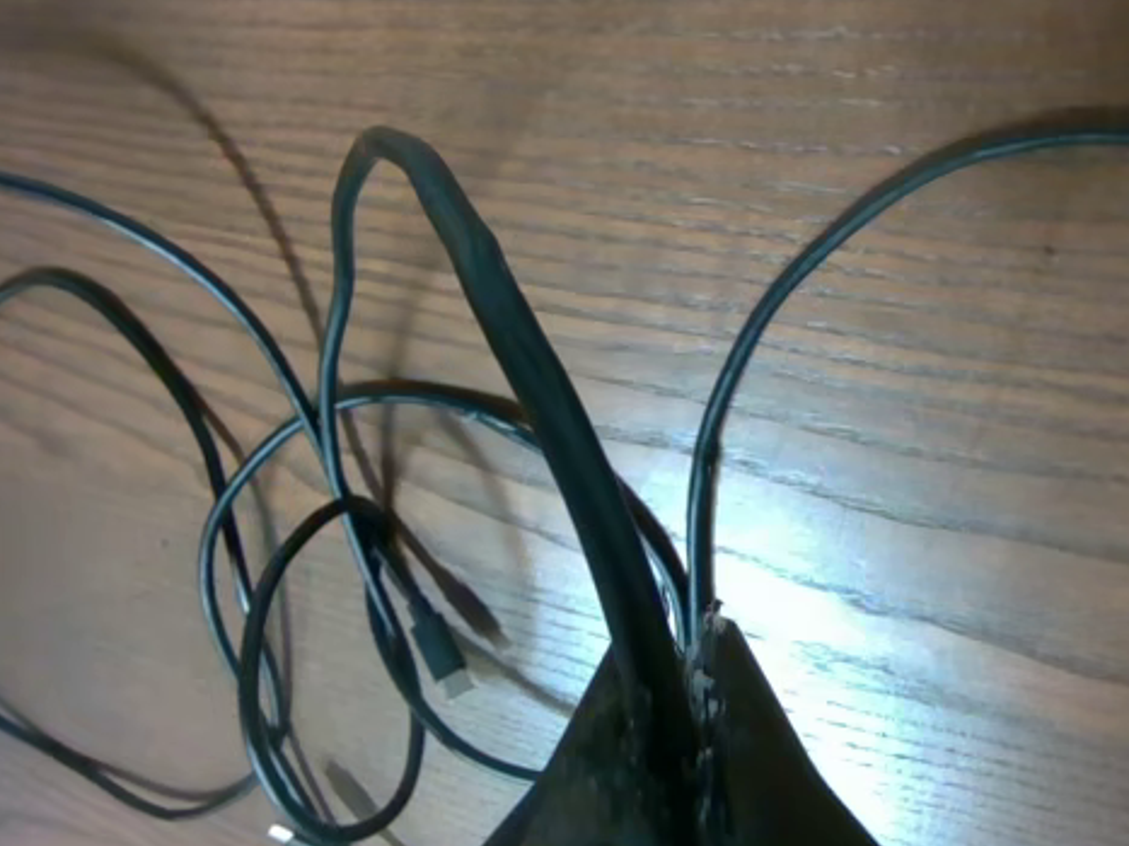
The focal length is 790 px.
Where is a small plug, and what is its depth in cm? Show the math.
Position in the image: (433, 634)
Edges: (424, 615), (459, 695)
Size in the image = sqrt((459 - 424)**2 + (695 - 615)**2) = 87 px
Actual size ~ 2.9 cm
Distance = focal length * actual size / size in the image = 790 * 2.9 / 87 = 26.3 cm
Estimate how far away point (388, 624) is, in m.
0.250
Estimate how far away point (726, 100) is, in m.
0.181
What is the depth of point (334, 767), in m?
0.281
